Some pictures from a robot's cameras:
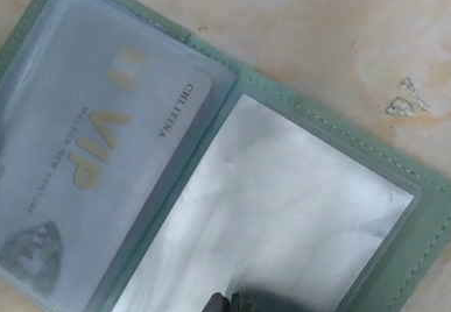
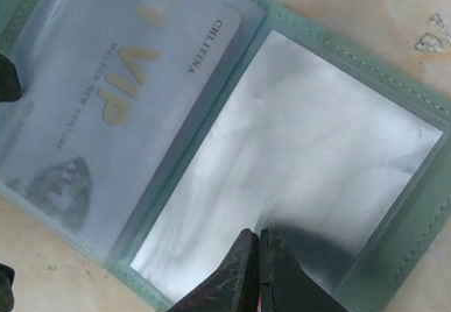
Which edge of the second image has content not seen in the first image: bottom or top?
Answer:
bottom
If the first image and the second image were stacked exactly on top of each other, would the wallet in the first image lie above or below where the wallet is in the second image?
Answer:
below
